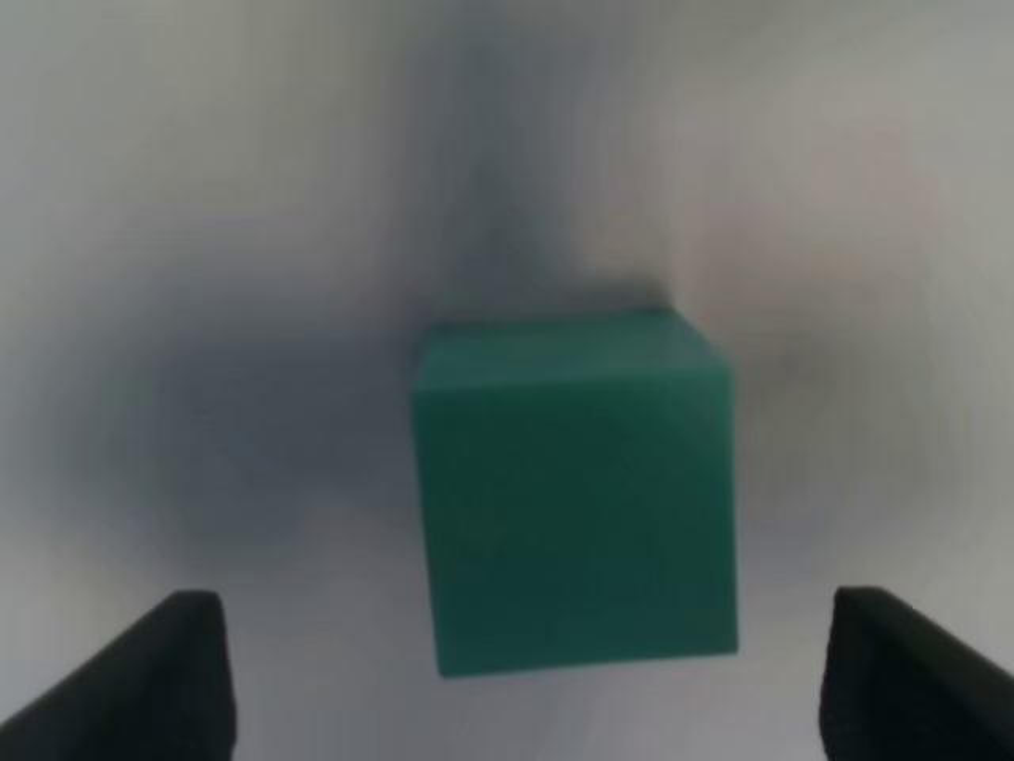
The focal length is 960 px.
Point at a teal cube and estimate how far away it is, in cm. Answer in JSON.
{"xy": [575, 436], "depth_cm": 11.8}
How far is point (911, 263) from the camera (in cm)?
13.7
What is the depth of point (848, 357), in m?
0.141
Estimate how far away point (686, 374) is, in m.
0.116
